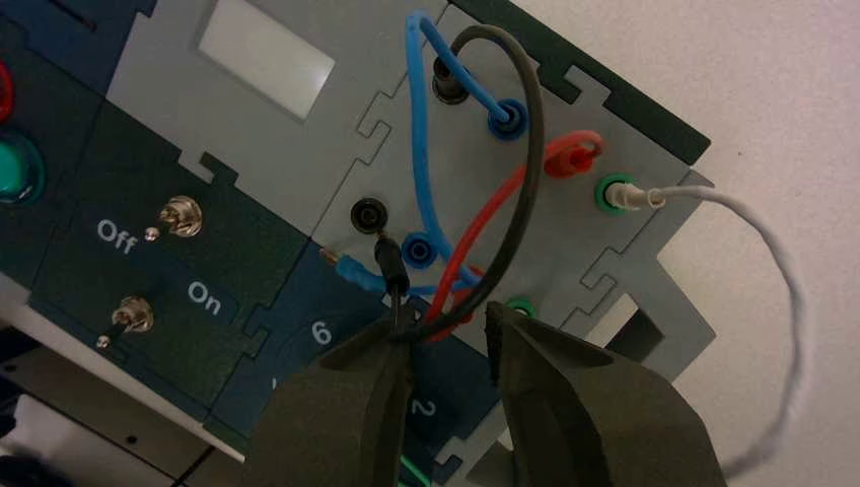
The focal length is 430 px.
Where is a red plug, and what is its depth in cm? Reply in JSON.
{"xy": [571, 151], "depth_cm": 14.4}
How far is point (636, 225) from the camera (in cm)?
15.1
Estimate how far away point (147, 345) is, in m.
0.19
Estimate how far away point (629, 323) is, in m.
0.17
